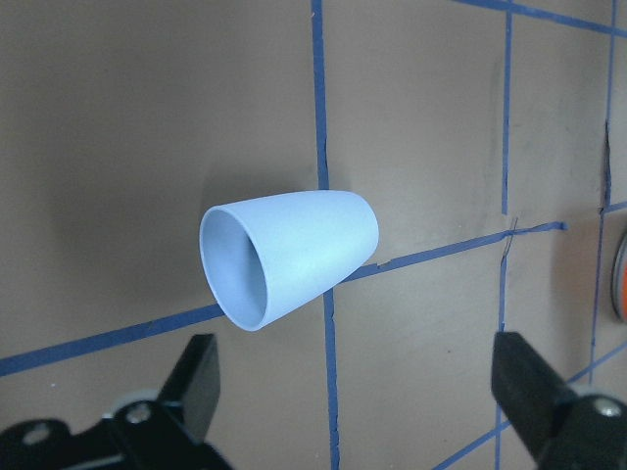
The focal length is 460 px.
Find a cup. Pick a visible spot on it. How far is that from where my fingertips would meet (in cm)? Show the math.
Where the fingertips would meet: at (354, 344), depth ~ 15.9 cm
Cup: at (277, 250), depth ~ 26.4 cm
Ahead = object depth - fingertip depth = 26.4 - 15.9 = 10.5 cm
Right of the fingertips ~ -3.7 cm
Down from the fingertips ~ -2.9 cm
Straight-line distance = sqrt(ahead**2 + right**2 + down**2) = sqrt(10.5**2 + (-3.7)**2 + (-2.9)**2) = 11.5 cm
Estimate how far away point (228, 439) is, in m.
0.343
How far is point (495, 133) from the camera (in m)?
0.484
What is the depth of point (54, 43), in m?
0.253
